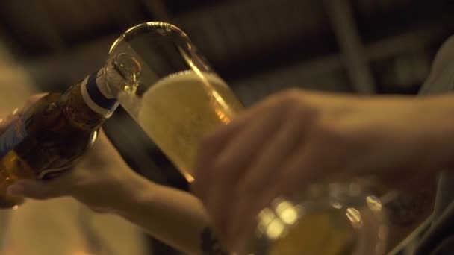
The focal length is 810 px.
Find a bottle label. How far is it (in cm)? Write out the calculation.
Pixel: (98, 96)
Edges: (86, 77), (110, 115)
Size in the image = sqrt((110 - 86)^2 + (115 - 77)^2) = 45 px
True size ≈ 3.7 cm
Depth = focal length * true size / size in the image = 810 * 3.7 / 45 = 66.6 cm
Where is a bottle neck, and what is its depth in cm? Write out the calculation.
Pixel: (88, 103)
Edges: (78, 127), (100, 71)
Size in the image = sqrt((100 - 78)^2 + (127 - 71)^2) = 60 px
True size ≈ 4.9 cm
Depth = focal length * true size / size in the image = 810 * 4.9 / 60 = 66.2 cm
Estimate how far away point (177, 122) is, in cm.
55.8
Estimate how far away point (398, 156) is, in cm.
44.4
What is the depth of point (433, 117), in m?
0.45
